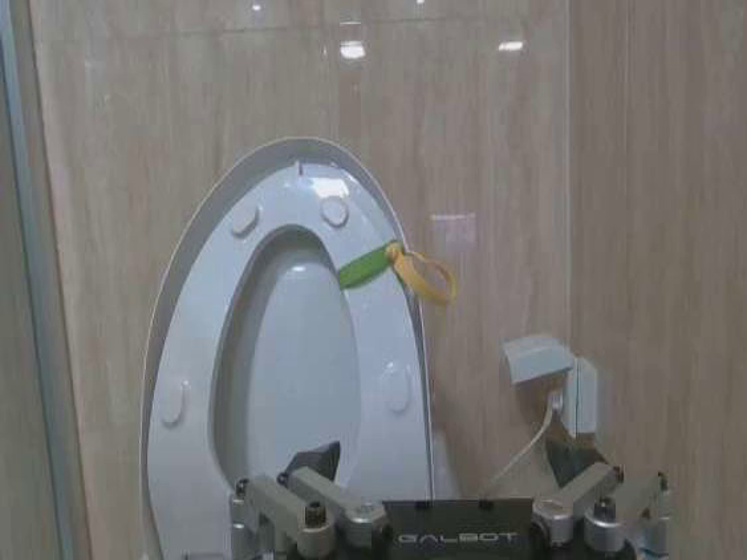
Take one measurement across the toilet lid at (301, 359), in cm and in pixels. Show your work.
Physical size ≈ 36.6 cm
Opposite edges: (145, 367), (423, 353)
Apparent size = √((423 − 145)² + (367 − 353)²) = 278 px
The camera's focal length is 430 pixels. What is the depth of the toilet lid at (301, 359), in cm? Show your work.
Depth = focal length × physical size ÷ apparent size = 430 × 36.6 ÷ 278 = 56.6 cm
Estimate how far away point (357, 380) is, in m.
0.594
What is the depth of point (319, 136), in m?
0.861
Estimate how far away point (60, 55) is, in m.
0.862
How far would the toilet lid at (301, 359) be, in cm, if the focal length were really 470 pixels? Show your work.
Depth = focal length × physical size ÷ apparent size = 470 × 36.6 ÷ 278 = 61.9 cm
